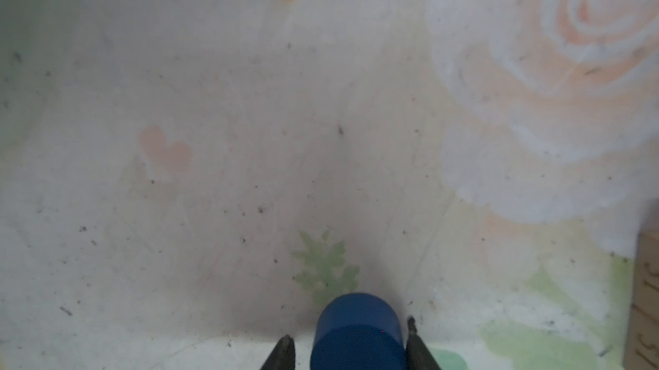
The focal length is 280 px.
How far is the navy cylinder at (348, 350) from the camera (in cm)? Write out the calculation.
Physical span ≈ 2.8 cm
Endpoints: (312, 350), (404, 350)
Span in pixels = 404 - 312 = 92 px
Depth = focal length * physical span / span in pixels = 280 * 2.8 / 92 = 8.5 cm
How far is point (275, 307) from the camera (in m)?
0.100
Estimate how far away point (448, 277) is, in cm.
9.5
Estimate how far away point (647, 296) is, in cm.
8.9
